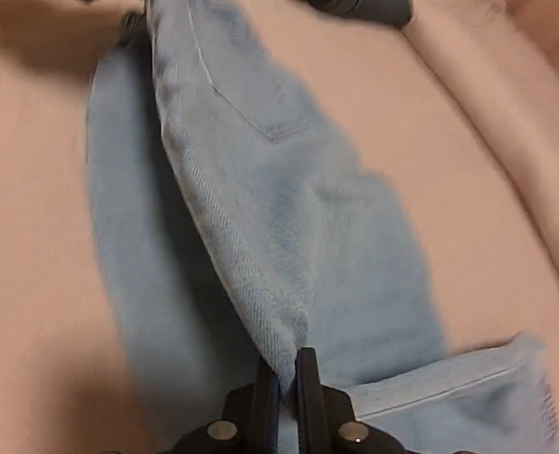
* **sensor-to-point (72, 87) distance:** 22.0cm
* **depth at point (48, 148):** 19.1cm
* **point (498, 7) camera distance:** 99.3cm
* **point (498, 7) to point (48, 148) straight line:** 145.8cm
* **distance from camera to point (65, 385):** 13.4cm
